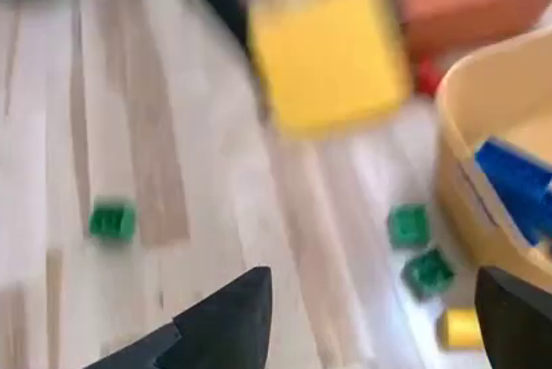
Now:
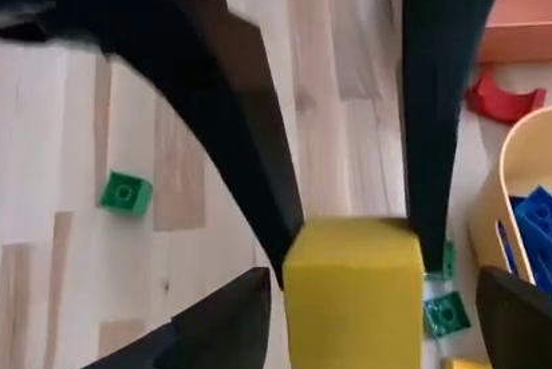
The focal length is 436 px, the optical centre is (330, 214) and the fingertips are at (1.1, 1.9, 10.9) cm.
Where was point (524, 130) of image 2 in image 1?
[460, 74]
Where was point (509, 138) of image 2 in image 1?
[446, 82]
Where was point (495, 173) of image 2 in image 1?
[444, 126]
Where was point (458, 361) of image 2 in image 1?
[452, 313]
